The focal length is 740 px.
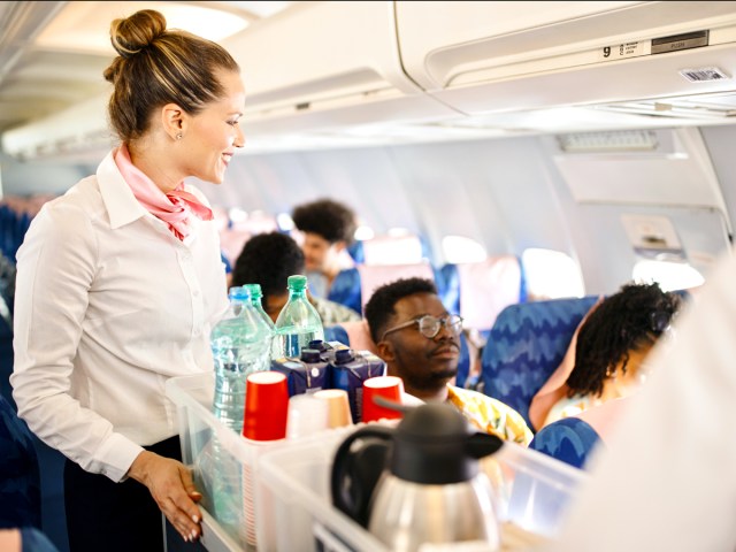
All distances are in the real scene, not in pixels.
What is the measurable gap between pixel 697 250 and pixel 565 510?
119 inches

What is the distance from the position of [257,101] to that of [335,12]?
4.38ft

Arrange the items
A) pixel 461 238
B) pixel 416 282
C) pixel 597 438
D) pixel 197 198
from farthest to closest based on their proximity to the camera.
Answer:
1. pixel 461 238
2. pixel 416 282
3. pixel 197 198
4. pixel 597 438

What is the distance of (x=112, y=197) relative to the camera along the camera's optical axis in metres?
1.58

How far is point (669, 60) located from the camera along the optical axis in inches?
68.9

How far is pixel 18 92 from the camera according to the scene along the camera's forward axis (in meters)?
7.66

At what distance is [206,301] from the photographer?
1.79 metres

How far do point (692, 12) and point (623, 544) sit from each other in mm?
1208

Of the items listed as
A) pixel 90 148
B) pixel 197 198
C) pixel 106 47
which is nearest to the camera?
pixel 197 198

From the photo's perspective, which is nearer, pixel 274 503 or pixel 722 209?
pixel 274 503

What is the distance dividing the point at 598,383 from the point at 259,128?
2902 mm

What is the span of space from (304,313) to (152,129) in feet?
1.71

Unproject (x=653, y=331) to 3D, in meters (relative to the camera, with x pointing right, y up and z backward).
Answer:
(1.07, -0.21, -2.78)

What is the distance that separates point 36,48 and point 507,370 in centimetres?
371

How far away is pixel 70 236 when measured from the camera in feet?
4.90

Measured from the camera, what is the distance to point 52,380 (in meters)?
1.52

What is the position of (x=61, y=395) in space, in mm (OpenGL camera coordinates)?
(-629, -244, -1526)

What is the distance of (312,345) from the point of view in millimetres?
1479

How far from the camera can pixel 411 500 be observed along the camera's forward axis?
0.85 m

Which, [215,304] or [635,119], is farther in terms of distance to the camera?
[635,119]

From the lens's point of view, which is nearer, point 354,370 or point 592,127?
point 354,370

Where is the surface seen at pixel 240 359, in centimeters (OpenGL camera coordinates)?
(-25, -17, -149)

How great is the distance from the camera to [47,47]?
470 cm
